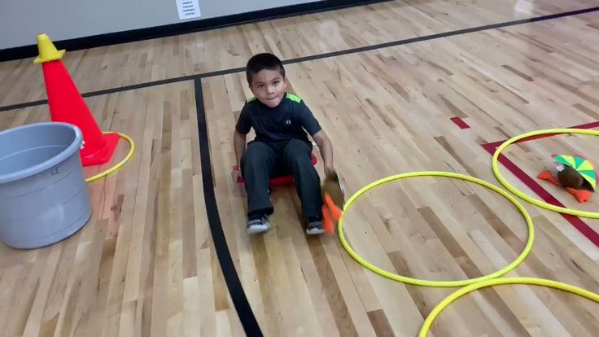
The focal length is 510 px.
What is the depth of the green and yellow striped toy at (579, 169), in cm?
195.1
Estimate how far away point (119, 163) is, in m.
2.461
